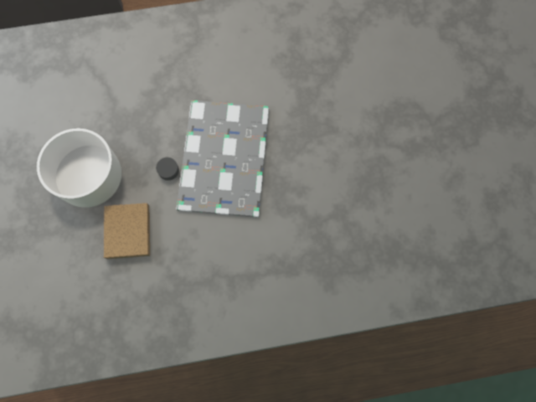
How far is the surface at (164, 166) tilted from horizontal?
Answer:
0 degrees.
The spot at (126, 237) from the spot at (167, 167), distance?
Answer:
15.7 centimetres.
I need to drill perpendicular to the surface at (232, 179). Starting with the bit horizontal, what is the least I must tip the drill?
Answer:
90 degrees.
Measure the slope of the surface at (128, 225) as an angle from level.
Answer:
0 degrees.
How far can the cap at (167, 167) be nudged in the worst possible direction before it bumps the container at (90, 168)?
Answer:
7.1 centimetres.
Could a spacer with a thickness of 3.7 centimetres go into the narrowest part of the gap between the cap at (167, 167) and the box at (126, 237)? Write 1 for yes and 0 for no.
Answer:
1
